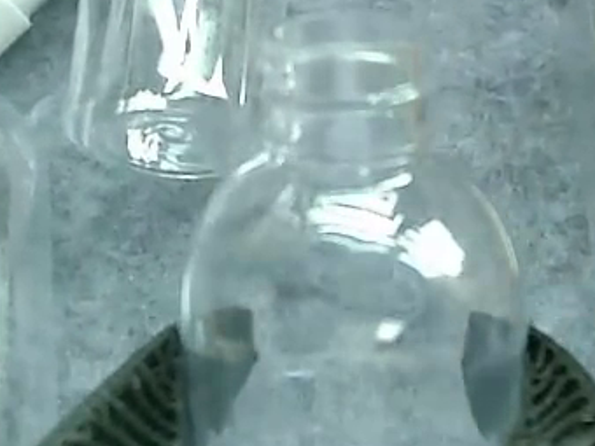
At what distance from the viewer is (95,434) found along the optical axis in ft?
0.318

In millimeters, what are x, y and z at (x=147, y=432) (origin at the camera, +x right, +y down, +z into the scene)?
(-18, 26, 101)

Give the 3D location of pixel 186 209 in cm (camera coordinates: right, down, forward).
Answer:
(-2.4, -0.3, 17.3)

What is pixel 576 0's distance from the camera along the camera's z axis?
0.186 m

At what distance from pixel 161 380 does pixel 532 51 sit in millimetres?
120

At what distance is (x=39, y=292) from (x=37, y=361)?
14 mm

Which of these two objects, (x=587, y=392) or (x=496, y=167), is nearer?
(x=587, y=392)

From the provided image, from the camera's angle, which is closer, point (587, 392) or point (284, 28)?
point (587, 392)

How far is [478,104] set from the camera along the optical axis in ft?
0.584

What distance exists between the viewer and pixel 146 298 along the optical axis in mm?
168

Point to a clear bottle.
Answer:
(347, 249)

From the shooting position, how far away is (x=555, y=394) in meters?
0.105

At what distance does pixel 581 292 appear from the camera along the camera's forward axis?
0.533ft

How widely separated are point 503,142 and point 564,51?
2.9 cm

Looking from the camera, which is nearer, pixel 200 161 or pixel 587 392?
pixel 587 392

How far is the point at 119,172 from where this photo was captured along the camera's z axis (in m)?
0.177

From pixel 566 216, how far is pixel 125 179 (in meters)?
0.097

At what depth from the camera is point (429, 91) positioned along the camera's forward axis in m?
0.179
